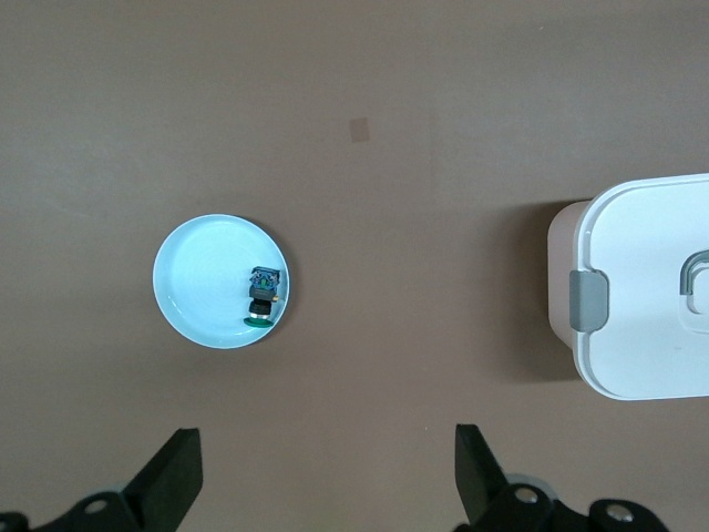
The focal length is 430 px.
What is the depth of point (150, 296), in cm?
60.1
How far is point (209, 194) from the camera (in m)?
0.58
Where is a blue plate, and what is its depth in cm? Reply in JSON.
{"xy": [205, 261], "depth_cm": 58.9}
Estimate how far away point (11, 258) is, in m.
0.59
